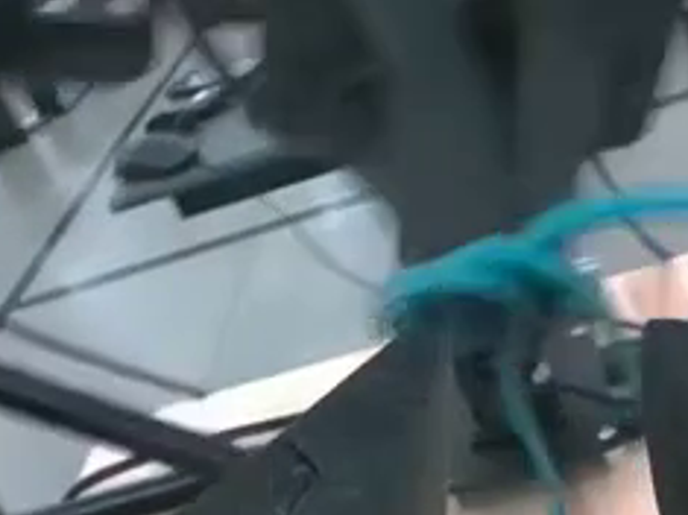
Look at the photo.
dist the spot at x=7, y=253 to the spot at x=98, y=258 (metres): 0.56
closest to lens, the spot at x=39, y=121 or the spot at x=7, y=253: spot at x=7, y=253
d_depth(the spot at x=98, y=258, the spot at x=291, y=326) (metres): 0.87
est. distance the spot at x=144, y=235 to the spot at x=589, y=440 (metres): 3.04
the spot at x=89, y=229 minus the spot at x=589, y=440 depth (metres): 3.14
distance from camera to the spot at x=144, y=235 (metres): 3.48
